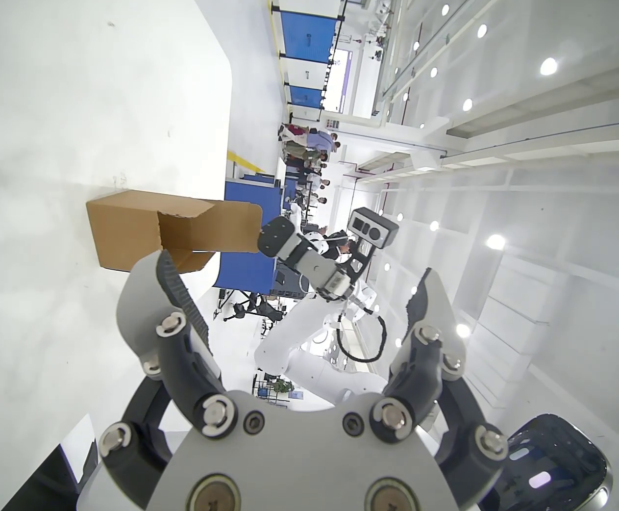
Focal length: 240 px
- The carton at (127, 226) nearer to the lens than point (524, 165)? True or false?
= True.
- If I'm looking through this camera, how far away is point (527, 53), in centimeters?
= 337.7
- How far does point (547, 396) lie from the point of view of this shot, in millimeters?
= 3687
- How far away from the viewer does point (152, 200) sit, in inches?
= 10.6
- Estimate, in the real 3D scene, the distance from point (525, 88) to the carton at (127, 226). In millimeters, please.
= 5453
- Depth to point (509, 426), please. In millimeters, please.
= 4091
